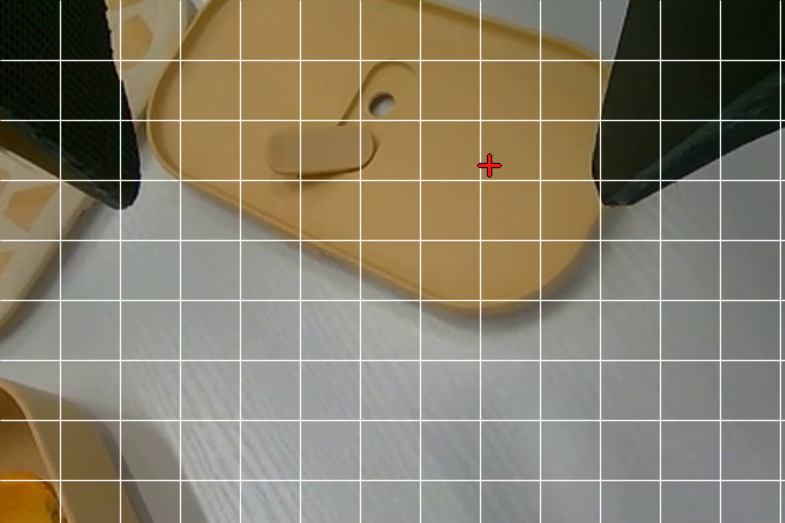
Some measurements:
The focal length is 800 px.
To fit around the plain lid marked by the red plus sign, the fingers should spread 10.4 centimeters.
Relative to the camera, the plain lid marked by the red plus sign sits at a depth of 27.0 centimeters.
